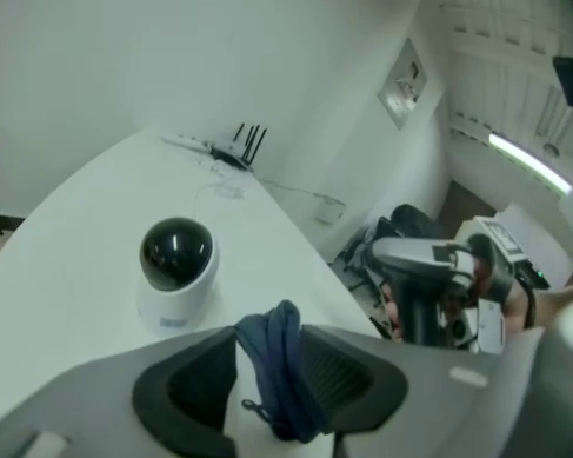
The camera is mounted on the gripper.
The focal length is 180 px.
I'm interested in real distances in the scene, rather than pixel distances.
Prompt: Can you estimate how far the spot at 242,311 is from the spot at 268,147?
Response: 109.3 cm

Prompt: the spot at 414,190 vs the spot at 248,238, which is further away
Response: the spot at 414,190

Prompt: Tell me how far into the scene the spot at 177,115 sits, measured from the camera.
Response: 72.6 cm

